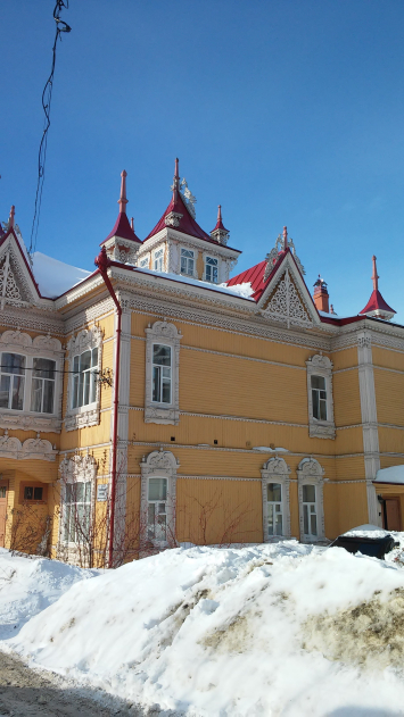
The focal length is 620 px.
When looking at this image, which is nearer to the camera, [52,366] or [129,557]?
[129,557]

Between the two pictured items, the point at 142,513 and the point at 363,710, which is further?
the point at 142,513

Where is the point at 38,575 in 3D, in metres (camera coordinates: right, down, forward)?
(-2.68, 3.56, 10.14)

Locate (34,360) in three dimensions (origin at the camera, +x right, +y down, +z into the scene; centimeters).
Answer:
(-508, 7, 1881)

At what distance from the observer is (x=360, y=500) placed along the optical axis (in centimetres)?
2023

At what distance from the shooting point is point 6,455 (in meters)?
17.5

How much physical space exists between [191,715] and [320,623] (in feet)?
4.31

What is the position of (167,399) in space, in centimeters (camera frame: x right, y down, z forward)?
(-97, 116, 1758)

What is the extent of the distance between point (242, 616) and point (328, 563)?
994 millimetres

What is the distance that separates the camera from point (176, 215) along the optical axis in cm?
2686

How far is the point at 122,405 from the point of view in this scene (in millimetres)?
16391

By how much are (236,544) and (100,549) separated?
431cm

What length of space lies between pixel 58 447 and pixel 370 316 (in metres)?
12.2

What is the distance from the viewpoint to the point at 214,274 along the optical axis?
27.1m

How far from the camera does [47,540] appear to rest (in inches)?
722

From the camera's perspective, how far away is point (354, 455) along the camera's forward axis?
20.8 metres

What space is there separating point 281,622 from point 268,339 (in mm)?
15300

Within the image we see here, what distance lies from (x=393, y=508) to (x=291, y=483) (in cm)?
385

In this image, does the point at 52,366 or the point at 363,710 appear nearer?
the point at 363,710

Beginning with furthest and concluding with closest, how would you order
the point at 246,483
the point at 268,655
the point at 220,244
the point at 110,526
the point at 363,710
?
the point at 220,244 > the point at 246,483 > the point at 110,526 > the point at 268,655 > the point at 363,710

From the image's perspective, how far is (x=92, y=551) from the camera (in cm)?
1550

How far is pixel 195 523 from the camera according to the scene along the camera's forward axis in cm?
1719

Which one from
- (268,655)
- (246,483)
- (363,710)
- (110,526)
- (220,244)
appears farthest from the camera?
(220,244)
